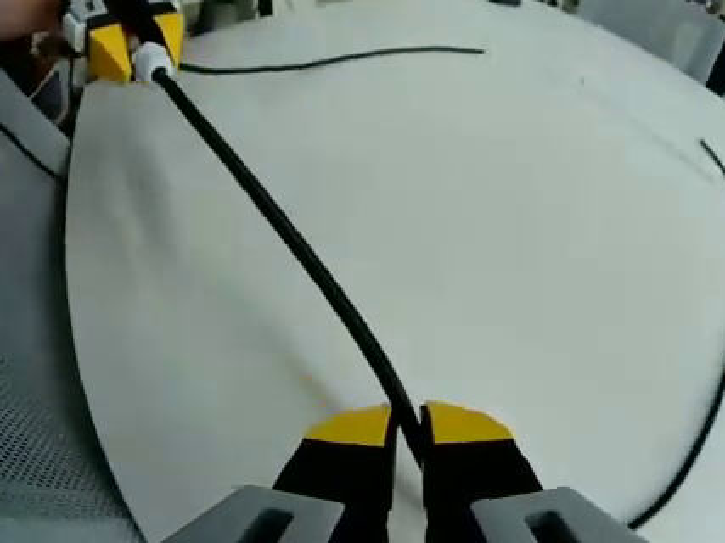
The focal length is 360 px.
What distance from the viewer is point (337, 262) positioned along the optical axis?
0.693ft

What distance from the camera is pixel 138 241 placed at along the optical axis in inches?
8.66

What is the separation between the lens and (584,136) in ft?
1.000

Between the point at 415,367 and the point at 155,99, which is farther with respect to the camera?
the point at 155,99

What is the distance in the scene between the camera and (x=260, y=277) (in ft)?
0.670

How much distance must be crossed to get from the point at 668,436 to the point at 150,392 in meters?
0.285

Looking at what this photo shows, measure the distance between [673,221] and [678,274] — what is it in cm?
6.7

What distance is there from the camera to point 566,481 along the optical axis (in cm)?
13.2

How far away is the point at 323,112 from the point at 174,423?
11.13 inches

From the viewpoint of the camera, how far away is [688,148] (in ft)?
1.034

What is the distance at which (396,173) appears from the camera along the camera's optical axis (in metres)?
0.259

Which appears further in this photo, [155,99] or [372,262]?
[155,99]

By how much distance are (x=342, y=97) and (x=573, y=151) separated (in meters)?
0.236

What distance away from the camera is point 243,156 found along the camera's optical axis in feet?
0.895

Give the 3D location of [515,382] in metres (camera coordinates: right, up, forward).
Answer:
(0.076, -0.058, 0.165)

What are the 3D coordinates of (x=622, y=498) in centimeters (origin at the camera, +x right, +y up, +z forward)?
(12.5, -12.2, 11.9)

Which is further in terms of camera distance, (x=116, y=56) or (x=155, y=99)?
(x=155, y=99)

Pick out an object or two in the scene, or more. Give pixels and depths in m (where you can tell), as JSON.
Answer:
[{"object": "cable", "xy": [264, 209]}, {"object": "gland", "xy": [151, 65], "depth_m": 0.136}]
